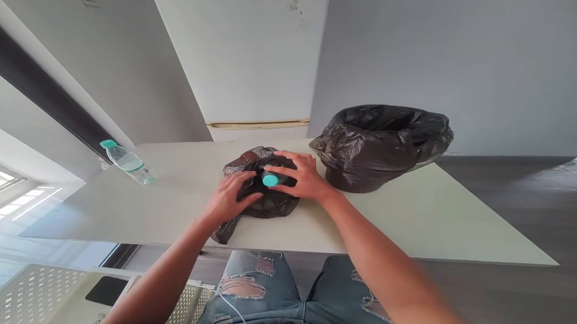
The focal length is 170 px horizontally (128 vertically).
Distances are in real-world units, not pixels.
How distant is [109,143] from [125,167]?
0.388 feet

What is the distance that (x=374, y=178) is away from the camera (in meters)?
0.377

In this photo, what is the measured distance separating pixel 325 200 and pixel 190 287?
2.412ft

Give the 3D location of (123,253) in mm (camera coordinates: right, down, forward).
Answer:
(-1027, 764, 871)

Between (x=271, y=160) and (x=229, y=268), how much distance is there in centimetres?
44.4

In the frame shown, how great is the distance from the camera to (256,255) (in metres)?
0.491

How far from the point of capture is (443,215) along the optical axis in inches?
18.73

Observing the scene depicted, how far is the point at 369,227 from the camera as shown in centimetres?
35.4

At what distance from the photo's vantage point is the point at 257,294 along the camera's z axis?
15.05 inches

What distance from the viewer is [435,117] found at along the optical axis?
0.404m

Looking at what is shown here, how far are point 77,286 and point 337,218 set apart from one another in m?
0.851

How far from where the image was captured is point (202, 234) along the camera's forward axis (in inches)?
11.77

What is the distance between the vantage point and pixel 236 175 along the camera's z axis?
354 millimetres

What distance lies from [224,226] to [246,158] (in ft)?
0.963

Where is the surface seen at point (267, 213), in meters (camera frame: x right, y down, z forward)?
(-0.051, 0.164, 0.404)

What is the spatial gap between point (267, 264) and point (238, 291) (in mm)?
114

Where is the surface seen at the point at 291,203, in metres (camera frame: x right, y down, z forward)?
(0.005, 0.136, 0.422)

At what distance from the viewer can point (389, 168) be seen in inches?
14.36
